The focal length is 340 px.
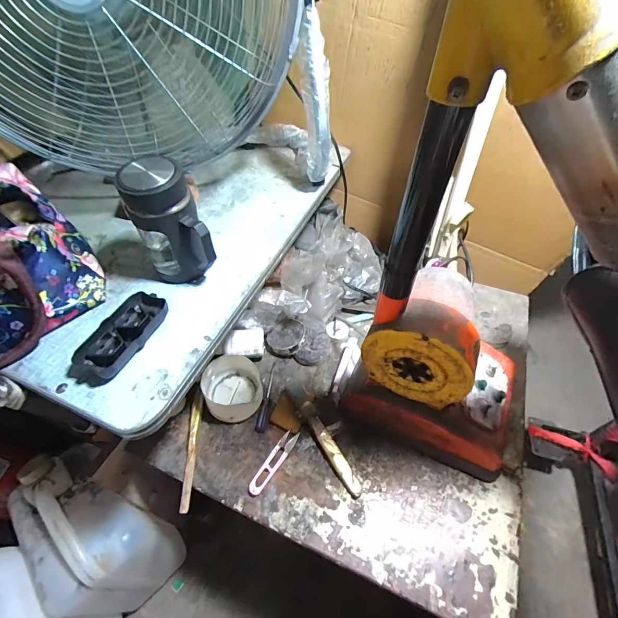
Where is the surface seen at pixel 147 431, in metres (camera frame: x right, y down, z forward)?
(-0.165, 0.125, 0.348)

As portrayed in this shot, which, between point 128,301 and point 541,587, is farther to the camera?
point 541,587

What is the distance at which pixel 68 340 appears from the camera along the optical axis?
1.364ft

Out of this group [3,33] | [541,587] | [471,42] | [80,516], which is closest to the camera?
[471,42]

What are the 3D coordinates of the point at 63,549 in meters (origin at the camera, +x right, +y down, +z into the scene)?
(-0.356, 0.349, 0.494)

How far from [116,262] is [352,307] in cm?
41.2

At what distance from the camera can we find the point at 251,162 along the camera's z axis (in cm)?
68.5

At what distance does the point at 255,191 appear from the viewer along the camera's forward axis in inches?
24.38

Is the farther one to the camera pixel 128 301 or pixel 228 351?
pixel 228 351

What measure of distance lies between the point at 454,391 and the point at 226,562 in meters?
0.661

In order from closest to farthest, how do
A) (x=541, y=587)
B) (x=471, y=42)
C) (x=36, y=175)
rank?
(x=471, y=42)
(x=36, y=175)
(x=541, y=587)

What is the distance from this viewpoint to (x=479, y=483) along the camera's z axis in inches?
18.88

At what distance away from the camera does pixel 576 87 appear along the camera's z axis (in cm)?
18.2

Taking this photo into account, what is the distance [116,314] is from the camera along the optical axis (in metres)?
0.406

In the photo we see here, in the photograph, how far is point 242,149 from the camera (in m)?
0.712

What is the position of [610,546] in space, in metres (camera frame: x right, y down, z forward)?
(0.579, 0.455, 0.653)

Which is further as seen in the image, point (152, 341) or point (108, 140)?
point (108, 140)

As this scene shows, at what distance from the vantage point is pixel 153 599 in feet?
2.283

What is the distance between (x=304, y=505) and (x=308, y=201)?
47.1 cm

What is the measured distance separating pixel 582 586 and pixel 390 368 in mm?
736

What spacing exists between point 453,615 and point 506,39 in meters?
0.546

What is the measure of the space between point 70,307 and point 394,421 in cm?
45.4

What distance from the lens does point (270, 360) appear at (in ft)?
1.994
